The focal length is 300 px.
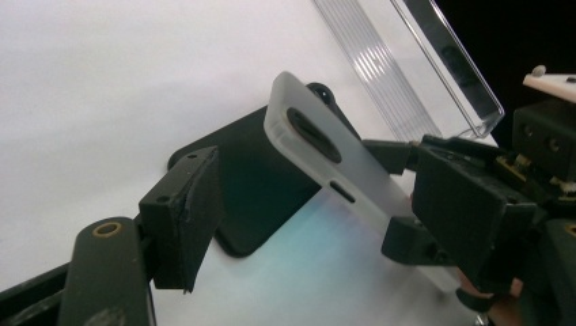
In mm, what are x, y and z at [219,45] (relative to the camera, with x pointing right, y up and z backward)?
(-56, 96, -240)

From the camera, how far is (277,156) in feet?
0.711

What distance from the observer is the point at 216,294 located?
16.9 cm

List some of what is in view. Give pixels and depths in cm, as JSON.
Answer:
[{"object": "black case", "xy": [262, 179], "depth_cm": 20.3}]

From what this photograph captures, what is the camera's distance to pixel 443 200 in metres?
0.089

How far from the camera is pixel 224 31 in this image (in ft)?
0.814

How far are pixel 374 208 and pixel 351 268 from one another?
11.2 cm

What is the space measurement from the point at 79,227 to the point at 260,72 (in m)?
0.172

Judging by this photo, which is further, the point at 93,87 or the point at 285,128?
the point at 93,87

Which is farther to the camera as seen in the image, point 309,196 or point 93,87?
point 309,196

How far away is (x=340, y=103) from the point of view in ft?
0.965

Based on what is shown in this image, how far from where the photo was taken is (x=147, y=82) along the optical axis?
19.5 centimetres

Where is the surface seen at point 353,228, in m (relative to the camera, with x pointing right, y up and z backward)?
(0.054, -0.054, -0.243)

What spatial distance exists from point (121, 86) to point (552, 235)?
21.2 centimetres

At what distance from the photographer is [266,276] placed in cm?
18.9

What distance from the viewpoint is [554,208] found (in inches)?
6.02

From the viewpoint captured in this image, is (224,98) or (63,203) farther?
(224,98)

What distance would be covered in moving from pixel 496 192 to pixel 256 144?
159mm
